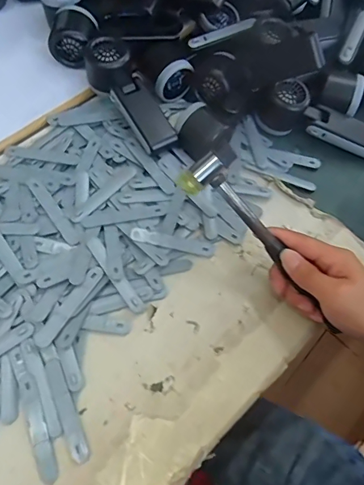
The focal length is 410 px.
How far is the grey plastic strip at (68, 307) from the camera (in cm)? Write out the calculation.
Edges: (101, 270), (35, 345)
Physical span ≈ 10.1 cm
Span in the image = √((101 - 35)² + (345 - 270)²) = 100 px
Depth = focal length × physical span / span in the image = 410 × 10.1 / 100 = 41.4 cm
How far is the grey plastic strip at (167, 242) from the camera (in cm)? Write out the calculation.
Edges: (131, 232), (214, 251)
Physical span ≈ 9.7 cm
Span in the image = √((214 - 131)² + (251 - 232)²) = 85 px
Depth = focal length × physical span / span in the image = 410 × 9.7 / 85 = 46.8 cm
